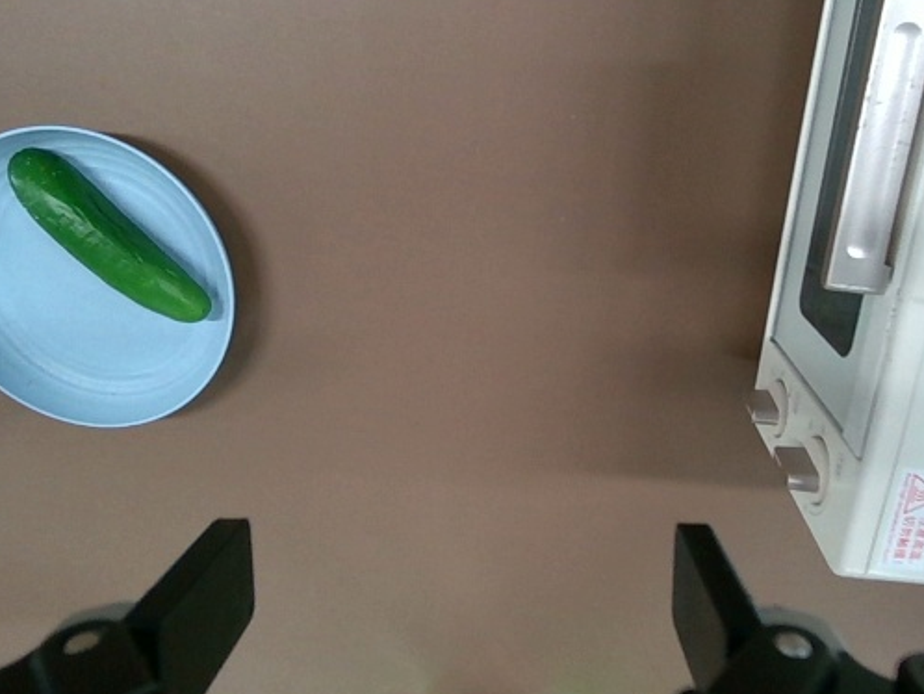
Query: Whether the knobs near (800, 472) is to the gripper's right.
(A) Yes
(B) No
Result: A
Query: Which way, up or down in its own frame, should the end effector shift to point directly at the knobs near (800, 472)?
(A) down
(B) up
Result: A
